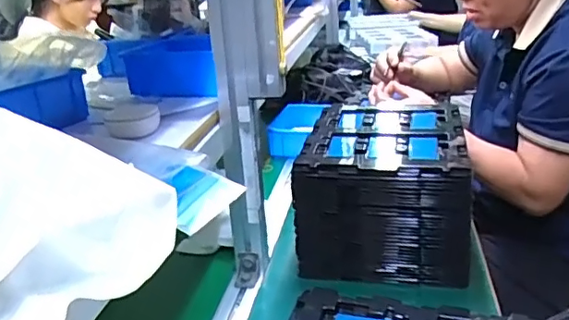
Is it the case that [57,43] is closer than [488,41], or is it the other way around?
[57,43]

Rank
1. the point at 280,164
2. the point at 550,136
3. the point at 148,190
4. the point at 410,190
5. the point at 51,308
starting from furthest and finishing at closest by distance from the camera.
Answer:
the point at 280,164
the point at 550,136
the point at 410,190
the point at 148,190
the point at 51,308

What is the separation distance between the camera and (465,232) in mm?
677

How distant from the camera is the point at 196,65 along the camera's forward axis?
764mm

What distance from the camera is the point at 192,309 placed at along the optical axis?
2.342 feet

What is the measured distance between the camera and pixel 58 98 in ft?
2.202

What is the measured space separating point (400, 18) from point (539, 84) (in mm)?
1682

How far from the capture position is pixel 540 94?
904 mm

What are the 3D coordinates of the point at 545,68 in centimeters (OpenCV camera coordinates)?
(42.5, -14.8, 88.1)

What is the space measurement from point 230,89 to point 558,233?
0.703 m

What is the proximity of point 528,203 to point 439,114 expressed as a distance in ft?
0.832

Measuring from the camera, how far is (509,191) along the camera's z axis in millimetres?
965

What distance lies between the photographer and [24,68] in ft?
2.331

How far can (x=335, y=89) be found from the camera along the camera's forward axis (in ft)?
4.935

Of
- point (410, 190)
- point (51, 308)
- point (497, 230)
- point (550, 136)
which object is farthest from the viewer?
point (497, 230)

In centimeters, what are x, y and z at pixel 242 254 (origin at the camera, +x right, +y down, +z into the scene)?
(-5.8, 13.1, 74.9)

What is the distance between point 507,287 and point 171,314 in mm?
617

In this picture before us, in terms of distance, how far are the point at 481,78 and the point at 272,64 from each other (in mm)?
682

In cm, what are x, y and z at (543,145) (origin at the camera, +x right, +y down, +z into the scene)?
(44.1, -2.4, 92.0)

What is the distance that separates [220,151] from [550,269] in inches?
25.48

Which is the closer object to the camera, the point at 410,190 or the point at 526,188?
the point at 410,190

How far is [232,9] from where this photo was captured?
0.638 m
